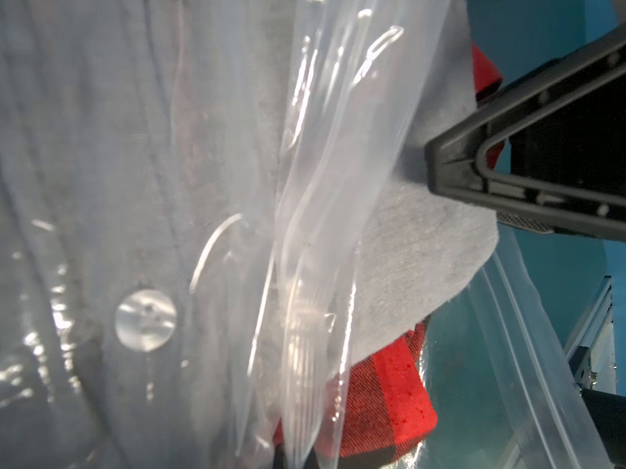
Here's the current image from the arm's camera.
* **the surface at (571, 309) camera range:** 37.9 cm.
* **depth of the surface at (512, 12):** 25.8 cm.
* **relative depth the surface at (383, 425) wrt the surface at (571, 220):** 3.7 cm.
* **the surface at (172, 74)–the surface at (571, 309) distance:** 46.8 cm.
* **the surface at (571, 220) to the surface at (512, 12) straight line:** 24.7 cm.
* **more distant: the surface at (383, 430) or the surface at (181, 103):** The surface at (383, 430).
